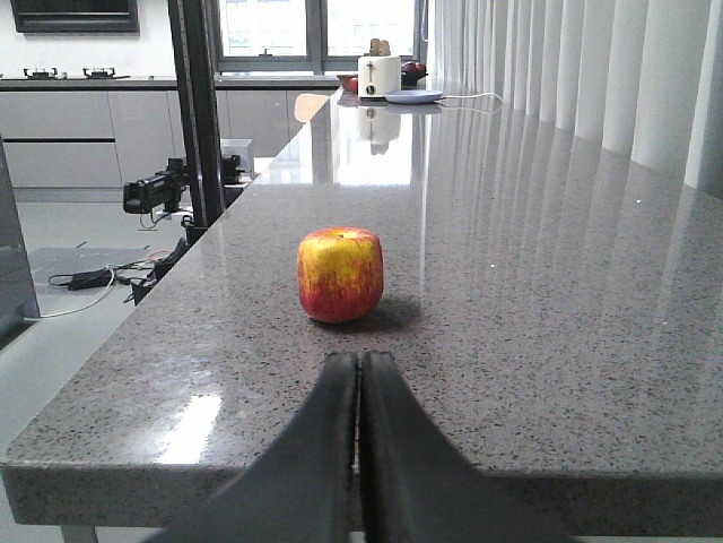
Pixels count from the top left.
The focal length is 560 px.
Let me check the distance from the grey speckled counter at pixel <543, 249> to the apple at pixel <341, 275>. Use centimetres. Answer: 26.9
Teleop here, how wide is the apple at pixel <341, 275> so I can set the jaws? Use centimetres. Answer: 6.4
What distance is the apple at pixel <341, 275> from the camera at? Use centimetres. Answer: 40.3
